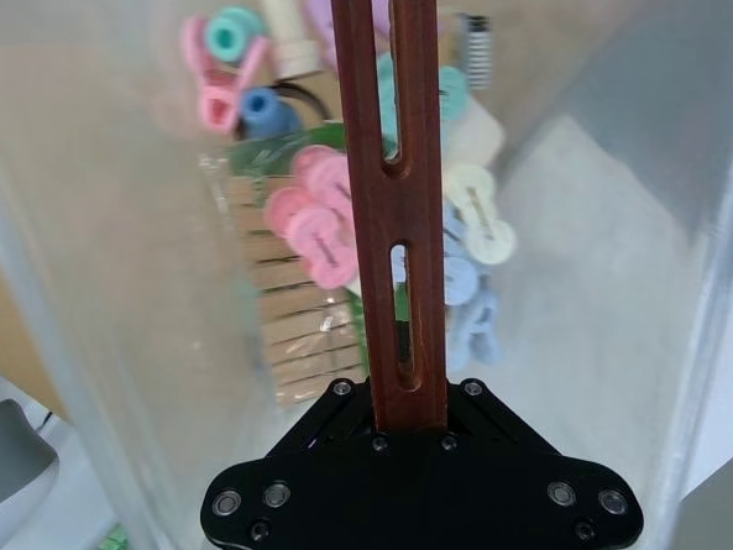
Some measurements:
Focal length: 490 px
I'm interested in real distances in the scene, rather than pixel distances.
The segment joining the point at (629, 244) and the point at (470, 422) has a length of 29.3 centimeters.
The point at (470, 422) appears at a camera distance of 13.8 centimeters.
The point at (375, 487) has a depth from the camera of 11.1 centimeters.
Of the point at (710, 181) and the point at (221, 496), the camera is closer to the point at (221, 496).
The camera is separated from the point at (40, 377) by 44.4 centimeters.
The depth of the point at (617, 407) is 41.3 centimeters.
